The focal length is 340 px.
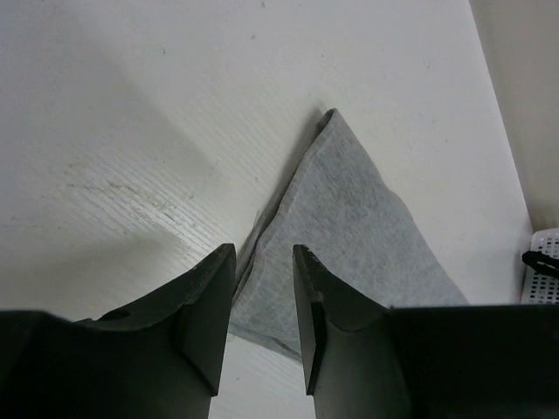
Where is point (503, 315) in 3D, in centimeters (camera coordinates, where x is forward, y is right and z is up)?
(3.3, 2.3, -1.0)

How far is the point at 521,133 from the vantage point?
1.996ft

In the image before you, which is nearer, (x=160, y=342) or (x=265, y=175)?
(x=160, y=342)

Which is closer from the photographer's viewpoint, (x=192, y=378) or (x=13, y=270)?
(x=192, y=378)

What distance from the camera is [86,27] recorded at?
145mm

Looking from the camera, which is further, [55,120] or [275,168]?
[275,168]

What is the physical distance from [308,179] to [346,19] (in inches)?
5.34

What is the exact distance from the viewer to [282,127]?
8.85 inches

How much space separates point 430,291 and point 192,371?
367mm

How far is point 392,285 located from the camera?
1.080 feet

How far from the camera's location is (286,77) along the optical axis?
22.5 cm

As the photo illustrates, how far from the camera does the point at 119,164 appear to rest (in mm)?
156

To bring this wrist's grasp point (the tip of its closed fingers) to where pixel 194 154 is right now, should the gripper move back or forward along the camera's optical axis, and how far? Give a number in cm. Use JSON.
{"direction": "forward", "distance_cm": 3.2}

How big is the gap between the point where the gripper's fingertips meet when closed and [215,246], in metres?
0.051

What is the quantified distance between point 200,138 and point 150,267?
0.238ft

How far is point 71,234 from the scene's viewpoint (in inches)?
5.66

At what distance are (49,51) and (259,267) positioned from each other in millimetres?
151

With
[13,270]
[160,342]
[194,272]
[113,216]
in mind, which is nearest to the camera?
[160,342]

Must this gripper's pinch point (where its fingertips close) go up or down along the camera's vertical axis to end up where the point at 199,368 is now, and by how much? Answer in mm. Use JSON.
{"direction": "down", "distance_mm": 23}

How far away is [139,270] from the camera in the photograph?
0.164 m

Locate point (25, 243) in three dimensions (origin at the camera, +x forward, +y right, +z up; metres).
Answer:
(0.133, -0.098, -0.012)

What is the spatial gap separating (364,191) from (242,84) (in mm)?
143

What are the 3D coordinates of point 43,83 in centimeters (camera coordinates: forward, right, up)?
(13.5, -9.2, 5.3)

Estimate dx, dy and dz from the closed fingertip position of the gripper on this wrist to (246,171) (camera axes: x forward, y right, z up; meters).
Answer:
(0.056, -0.011, 0.042)

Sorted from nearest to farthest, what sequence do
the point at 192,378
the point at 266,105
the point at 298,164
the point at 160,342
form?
the point at 160,342 → the point at 192,378 → the point at 266,105 → the point at 298,164

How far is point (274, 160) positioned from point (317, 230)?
0.064 m

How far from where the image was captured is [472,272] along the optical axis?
19.16 inches
